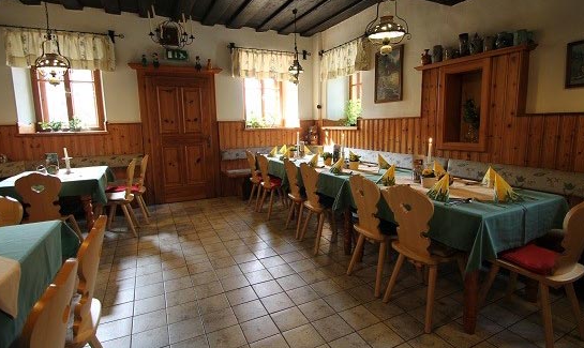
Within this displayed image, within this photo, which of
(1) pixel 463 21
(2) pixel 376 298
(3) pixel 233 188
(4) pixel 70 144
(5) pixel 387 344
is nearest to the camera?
(5) pixel 387 344

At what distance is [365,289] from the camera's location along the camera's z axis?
2596 millimetres

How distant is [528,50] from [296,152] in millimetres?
3124

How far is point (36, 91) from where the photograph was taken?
484cm

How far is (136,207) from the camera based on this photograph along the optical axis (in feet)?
17.6

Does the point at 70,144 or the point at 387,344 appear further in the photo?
the point at 70,144

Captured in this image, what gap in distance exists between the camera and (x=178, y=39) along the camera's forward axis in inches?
197

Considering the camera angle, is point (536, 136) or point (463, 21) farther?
point (463, 21)

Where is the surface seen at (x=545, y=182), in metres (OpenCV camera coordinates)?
(2.45, 0.08, 3.11)

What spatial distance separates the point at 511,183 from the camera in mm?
3385

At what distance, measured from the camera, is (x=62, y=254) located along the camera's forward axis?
81.5 inches

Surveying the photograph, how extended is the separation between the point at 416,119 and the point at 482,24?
1331 mm

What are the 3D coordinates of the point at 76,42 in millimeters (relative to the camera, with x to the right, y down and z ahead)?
(-3162, -1937, 4754)

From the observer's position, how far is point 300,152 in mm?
4998

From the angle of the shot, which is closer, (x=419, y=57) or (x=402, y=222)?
(x=402, y=222)

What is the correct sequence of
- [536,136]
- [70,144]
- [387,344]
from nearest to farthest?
[387,344], [536,136], [70,144]

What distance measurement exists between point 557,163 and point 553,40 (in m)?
1.17

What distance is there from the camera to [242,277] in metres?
2.85

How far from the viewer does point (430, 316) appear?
6.81 ft

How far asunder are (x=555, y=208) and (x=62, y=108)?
615 cm

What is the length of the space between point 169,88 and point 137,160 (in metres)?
1.31

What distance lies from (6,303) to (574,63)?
4275 mm

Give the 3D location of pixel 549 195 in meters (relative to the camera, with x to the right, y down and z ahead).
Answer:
(1.86, 0.15, 2.34)
